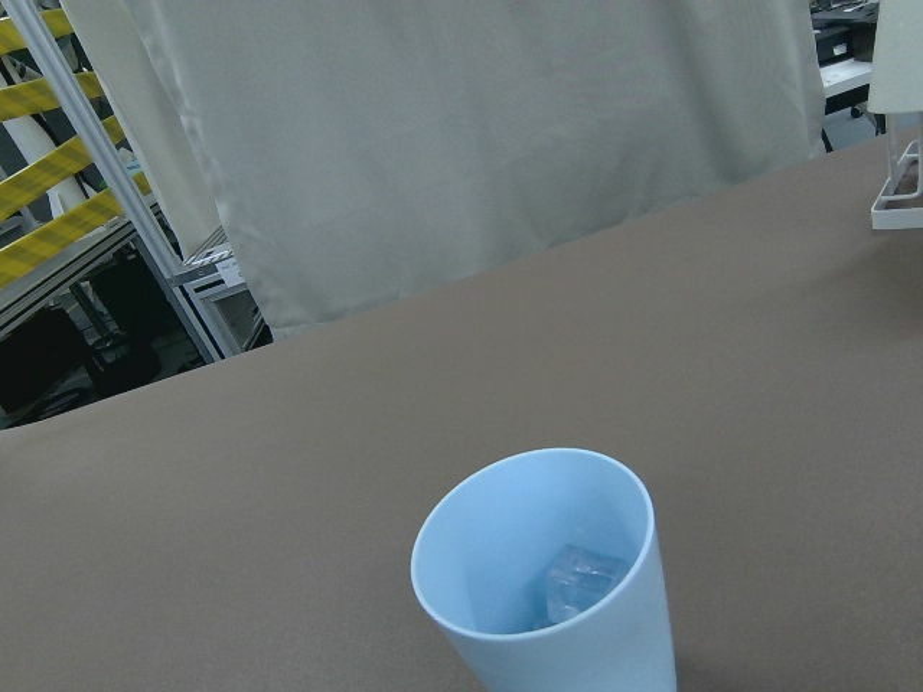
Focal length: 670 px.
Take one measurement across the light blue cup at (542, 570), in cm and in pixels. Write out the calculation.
Actual size ≈ 7.4 cm
Edges: (411, 570), (661, 570)
Size in the image = 661 - 411 = 250 px
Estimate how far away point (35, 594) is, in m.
0.42
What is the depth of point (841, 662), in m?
0.22
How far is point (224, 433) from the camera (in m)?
0.53
